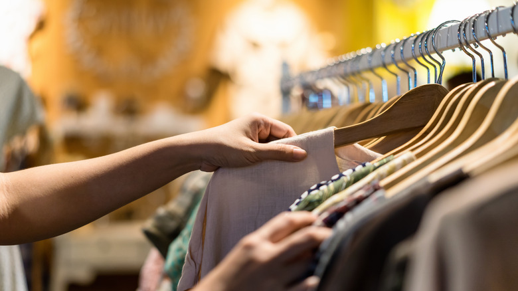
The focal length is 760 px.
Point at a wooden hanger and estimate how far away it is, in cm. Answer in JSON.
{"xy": [453, 129], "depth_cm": 95.6}
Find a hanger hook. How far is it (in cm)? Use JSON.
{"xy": [495, 42], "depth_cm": 101.7}
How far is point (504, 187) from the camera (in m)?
0.724
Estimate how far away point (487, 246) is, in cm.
72.8
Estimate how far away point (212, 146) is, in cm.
102.2
